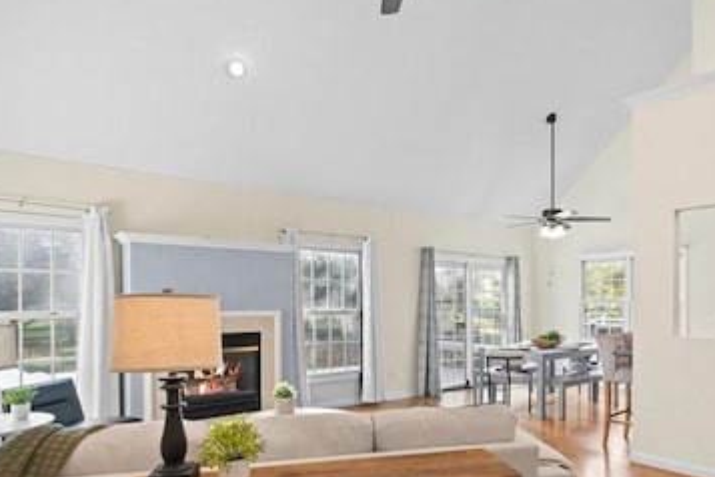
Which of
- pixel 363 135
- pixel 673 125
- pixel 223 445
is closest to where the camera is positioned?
pixel 223 445

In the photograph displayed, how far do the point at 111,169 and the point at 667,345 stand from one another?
4.97 metres

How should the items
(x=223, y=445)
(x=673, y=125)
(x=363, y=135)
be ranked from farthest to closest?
1. (x=363, y=135)
2. (x=673, y=125)
3. (x=223, y=445)

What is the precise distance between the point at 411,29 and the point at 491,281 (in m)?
4.45

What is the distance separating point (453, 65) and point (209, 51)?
2.25m

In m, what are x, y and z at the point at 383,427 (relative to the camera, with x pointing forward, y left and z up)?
(2.25, -0.11, -0.75)

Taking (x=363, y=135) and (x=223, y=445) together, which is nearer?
(x=223, y=445)

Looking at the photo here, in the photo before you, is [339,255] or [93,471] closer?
[93,471]

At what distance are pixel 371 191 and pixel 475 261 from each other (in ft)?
7.35

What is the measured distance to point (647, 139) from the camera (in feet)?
14.5

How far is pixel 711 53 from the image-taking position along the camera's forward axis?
4285 mm

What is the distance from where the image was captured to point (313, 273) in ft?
23.0

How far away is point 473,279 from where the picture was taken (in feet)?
27.9

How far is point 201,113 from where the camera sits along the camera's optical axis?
555 cm

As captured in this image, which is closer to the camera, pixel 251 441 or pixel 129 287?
pixel 251 441

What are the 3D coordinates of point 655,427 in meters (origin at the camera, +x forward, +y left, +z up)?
(4.11, -2.29, -1.45)

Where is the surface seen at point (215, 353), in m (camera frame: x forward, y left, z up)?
(1.91, 0.44, -0.37)

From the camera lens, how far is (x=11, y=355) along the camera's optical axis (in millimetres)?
3317

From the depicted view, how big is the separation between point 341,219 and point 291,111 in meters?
1.71

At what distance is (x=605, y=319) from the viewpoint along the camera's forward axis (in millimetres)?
8069

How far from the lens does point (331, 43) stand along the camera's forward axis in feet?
17.4

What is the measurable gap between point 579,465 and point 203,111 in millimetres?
4364

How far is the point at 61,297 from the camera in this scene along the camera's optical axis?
5393mm
